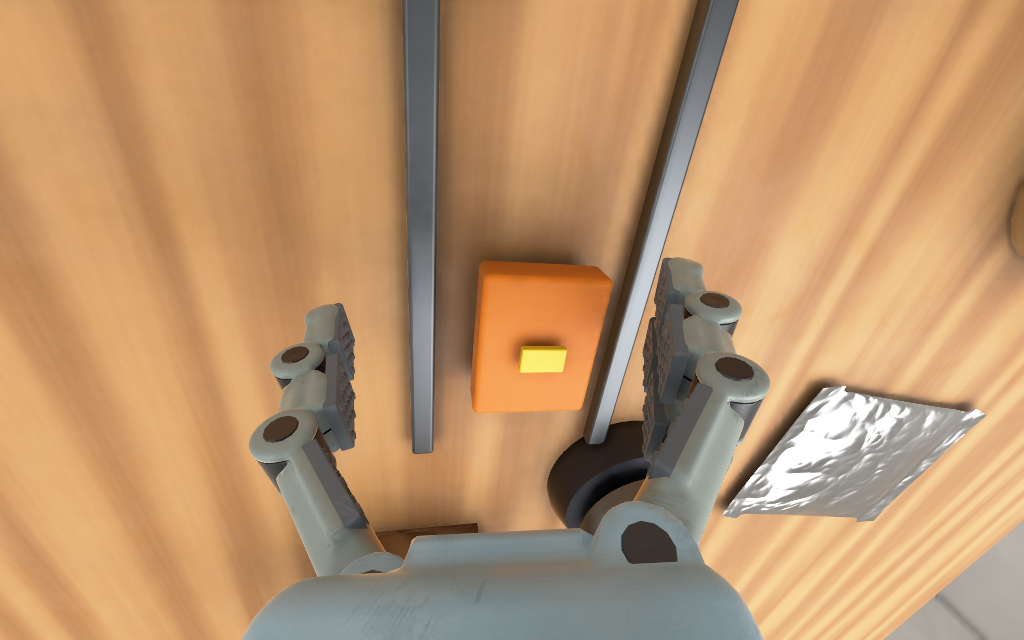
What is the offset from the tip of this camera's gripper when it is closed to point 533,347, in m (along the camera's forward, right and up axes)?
(0.013, 0.014, -0.013)

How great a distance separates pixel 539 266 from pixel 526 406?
68mm

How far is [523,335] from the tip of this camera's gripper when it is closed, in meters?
0.019

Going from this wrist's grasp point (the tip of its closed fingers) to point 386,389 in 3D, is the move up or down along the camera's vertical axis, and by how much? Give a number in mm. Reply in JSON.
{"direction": "down", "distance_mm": 38}

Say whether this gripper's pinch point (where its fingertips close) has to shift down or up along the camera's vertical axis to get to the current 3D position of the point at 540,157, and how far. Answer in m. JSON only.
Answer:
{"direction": "up", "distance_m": 0.066}

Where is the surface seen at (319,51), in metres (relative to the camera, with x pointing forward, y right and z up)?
(0.126, -0.065, 0.091)

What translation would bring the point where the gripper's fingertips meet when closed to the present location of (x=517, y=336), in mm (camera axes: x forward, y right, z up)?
(14, 7, -9)

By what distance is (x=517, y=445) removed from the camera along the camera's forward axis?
232mm

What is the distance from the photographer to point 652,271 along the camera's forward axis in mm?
177

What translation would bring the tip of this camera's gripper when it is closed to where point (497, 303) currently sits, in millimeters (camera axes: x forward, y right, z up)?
(5, -2, 5)

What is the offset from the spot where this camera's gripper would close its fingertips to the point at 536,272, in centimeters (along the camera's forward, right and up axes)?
(0.8, 1.5, 1.8)

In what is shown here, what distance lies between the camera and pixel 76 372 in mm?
164

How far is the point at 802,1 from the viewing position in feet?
0.469

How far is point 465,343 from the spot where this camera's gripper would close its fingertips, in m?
0.050

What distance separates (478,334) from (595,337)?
53 millimetres

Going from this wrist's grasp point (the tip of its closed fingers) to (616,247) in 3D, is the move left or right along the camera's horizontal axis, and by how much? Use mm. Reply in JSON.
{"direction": "right", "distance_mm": 55}

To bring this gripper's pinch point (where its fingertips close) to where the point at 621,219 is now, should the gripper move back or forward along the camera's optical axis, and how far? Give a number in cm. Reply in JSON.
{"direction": "forward", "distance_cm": 2.7}

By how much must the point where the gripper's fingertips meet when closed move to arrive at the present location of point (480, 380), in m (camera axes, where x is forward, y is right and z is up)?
(0.022, -0.010, -0.029)

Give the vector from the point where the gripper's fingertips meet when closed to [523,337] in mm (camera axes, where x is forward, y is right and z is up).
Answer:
(15, 9, -9)

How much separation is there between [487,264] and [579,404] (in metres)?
0.084
